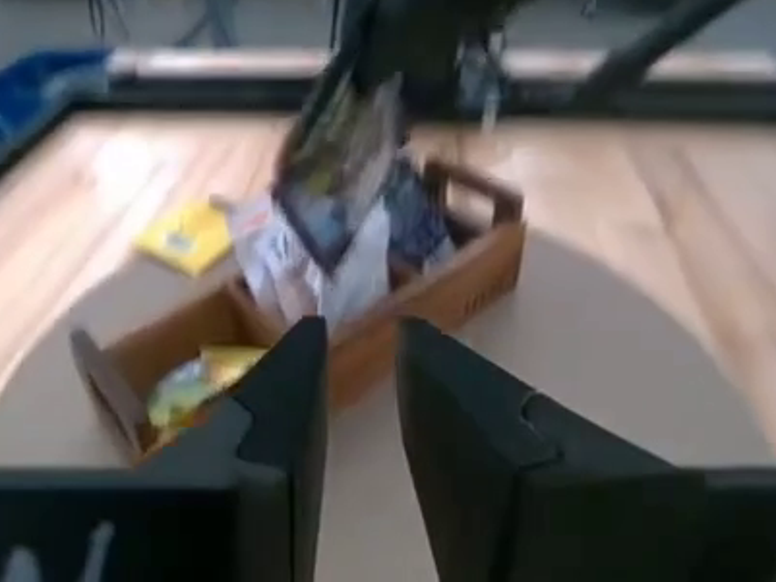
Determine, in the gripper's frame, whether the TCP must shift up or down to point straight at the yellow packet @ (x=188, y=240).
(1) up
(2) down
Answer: 2
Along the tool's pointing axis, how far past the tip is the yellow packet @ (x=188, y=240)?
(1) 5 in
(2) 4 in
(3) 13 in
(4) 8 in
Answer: 3
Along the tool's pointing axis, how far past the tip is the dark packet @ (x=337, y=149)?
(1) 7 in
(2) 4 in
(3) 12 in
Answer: 2
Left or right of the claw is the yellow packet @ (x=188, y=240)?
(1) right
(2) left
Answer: 2
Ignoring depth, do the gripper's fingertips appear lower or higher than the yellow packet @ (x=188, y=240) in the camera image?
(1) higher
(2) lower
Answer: 2
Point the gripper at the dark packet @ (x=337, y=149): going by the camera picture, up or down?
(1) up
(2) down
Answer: 1
